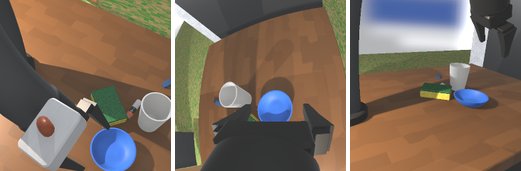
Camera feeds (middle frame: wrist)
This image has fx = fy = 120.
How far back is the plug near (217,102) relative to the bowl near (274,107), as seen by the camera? 113 mm.
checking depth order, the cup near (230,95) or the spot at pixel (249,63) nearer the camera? The cup near (230,95).
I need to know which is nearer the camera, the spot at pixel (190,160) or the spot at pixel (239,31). The spot at pixel (239,31).
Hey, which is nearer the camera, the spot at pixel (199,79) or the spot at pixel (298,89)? The spot at pixel (298,89).
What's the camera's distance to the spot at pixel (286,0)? 447 mm.
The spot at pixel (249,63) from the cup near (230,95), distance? 126 mm.
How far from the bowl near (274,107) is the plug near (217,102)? 230 mm.
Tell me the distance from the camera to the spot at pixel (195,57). 2326 mm.
